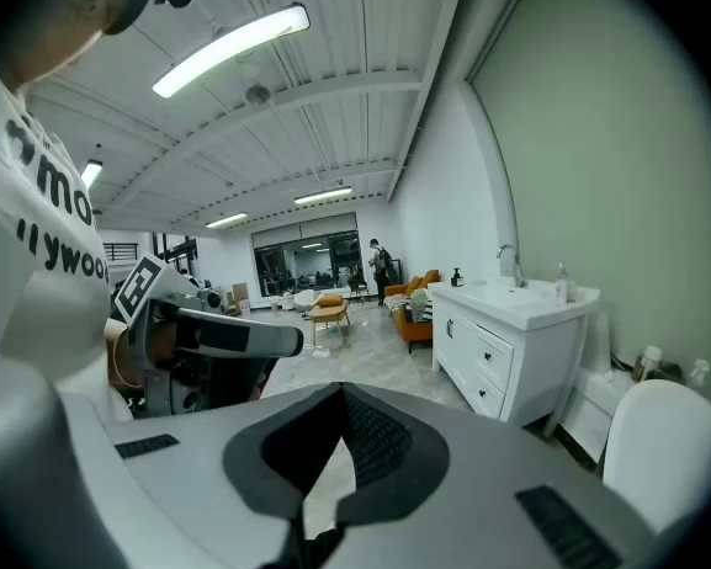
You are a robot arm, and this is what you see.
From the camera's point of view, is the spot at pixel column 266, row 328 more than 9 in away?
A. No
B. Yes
A
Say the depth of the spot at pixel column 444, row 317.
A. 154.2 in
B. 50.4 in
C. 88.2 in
B
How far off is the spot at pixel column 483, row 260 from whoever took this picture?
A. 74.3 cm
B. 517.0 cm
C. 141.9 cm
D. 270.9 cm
C
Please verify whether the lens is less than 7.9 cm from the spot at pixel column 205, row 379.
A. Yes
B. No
B
